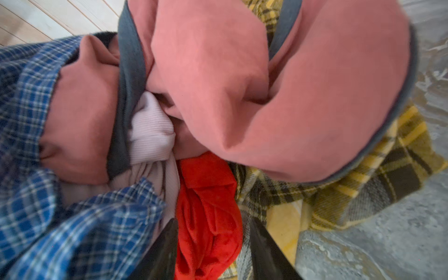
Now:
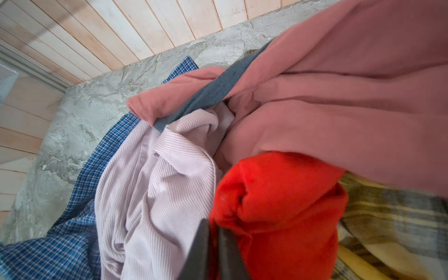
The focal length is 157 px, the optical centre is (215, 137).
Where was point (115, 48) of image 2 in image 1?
hidden
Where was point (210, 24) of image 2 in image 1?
hidden
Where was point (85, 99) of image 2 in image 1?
hidden
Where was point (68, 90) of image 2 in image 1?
hidden
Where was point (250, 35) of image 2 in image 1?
hidden
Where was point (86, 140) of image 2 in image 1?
hidden
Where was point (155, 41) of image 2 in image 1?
hidden
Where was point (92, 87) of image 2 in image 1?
hidden
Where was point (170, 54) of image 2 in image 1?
hidden
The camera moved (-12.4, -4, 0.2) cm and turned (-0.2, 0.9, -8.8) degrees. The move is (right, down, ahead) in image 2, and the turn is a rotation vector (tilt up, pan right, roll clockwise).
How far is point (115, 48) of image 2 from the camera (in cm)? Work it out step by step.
Match in image 1: hidden, so can't triangulate
Depth ~ 46.7 cm
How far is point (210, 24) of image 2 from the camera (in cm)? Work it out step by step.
Match in image 1: hidden, so can't triangulate
Depth ~ 36.9 cm
